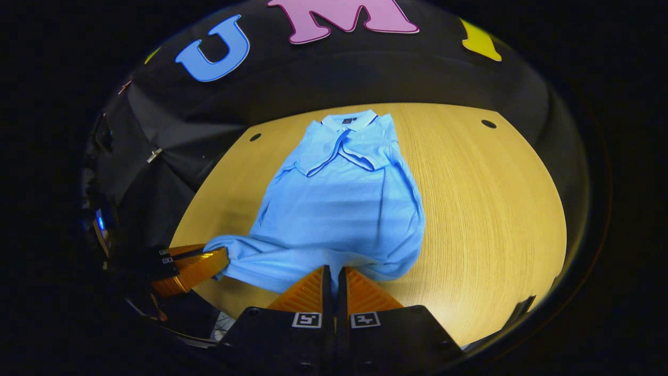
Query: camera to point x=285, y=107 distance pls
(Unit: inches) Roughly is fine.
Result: about 24 inches
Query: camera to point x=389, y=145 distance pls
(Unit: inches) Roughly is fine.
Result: about 14 inches
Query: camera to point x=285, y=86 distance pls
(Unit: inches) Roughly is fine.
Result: about 19 inches
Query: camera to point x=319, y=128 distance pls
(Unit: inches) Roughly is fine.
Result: about 20 inches
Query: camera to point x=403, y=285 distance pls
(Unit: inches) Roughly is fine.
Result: about 7 inches
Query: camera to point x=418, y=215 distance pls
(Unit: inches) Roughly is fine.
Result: about 10 inches
